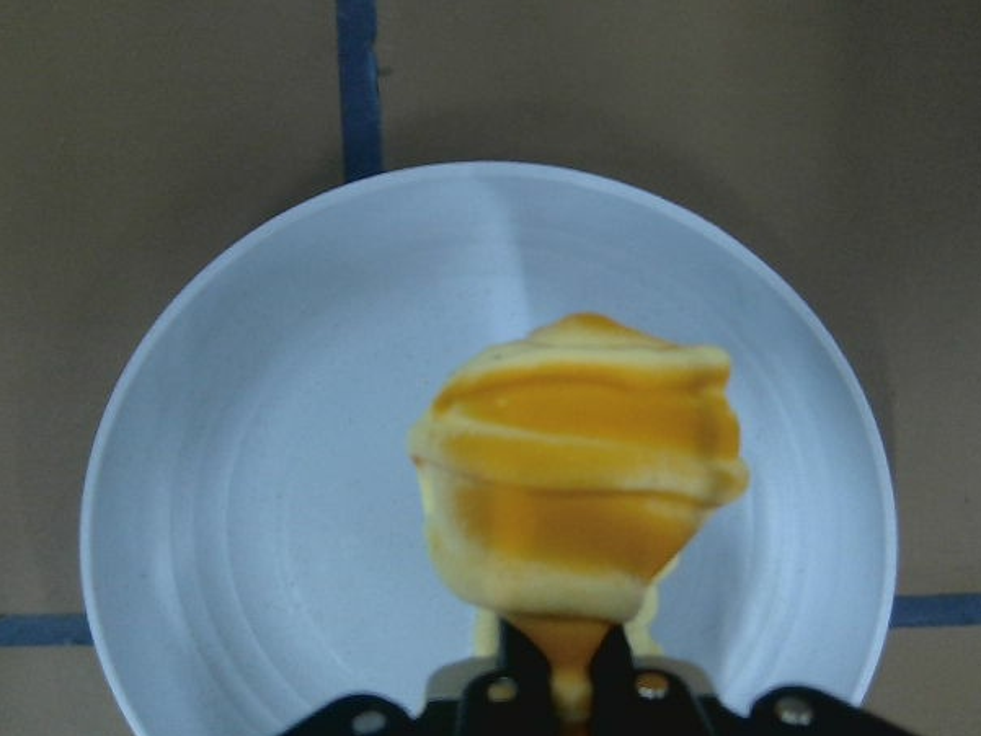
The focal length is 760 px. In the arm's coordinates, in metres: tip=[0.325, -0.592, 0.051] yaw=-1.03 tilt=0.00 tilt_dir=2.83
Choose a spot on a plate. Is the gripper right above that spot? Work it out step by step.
Plate: pixel (260, 580)
Spot straight below the gripper: (543, 546)
Gap right in the image ~ -0.078 m
Gap up in the image ~ -0.007 m
Image right, in the arm's axes = (cos(yaw), sin(yaw)) = (cos(-1.03), sin(-1.03)) = (0.515, -0.857)
Image up, in the arm's axes = (-sin(yaw), cos(yaw)) = (0.857, 0.515)
Move = gap right * image right + gap up * image up = -0.078 * (0.515, -0.857) + (-0.007) * (0.857, 0.515) = (-0.046, 0.063) m
Goal = tip + move = (0.325, -0.592) + (-0.046, 0.063) = (0.279, -0.529) m
Length of the move = sqrt((-0.046)**2 + 0.063**2) = 0.078 m
Lined up (within 0.02 m)? 0.078 >= 0.02, so no
